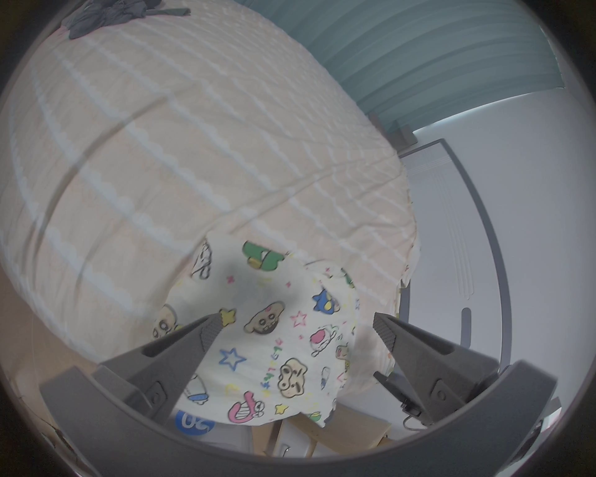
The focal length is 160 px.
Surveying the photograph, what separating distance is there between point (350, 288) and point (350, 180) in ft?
1.007

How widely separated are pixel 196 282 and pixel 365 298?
0.369 m

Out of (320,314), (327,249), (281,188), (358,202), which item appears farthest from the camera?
(358,202)

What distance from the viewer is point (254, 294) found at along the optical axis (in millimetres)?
170

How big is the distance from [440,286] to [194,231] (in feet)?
2.717

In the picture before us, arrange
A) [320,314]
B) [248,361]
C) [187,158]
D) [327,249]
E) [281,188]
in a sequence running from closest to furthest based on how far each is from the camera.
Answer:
[248,361] < [187,158] < [320,314] < [281,188] < [327,249]

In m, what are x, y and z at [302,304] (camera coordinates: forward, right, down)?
(0.204, 0.007, 0.088)

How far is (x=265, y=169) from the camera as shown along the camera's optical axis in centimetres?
25.2

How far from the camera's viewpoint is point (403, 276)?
61.9 cm

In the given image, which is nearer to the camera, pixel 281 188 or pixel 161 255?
pixel 161 255

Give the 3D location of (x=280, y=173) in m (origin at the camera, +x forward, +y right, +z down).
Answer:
(0.271, -0.031, -0.114)

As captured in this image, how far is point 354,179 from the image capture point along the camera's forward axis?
1.473 feet

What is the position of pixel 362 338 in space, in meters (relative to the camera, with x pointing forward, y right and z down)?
(0.338, 0.159, 0.245)

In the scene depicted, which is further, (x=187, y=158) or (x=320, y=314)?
(x=320, y=314)

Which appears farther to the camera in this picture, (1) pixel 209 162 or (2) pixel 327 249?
(2) pixel 327 249

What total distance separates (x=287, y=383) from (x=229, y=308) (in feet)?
0.389

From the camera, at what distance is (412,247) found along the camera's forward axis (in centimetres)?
47.7

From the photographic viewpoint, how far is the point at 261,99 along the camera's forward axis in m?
0.278

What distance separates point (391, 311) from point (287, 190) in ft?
1.845

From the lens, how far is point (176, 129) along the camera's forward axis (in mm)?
161

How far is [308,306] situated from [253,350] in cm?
9.1

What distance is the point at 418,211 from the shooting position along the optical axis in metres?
0.765

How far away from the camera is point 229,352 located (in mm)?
129
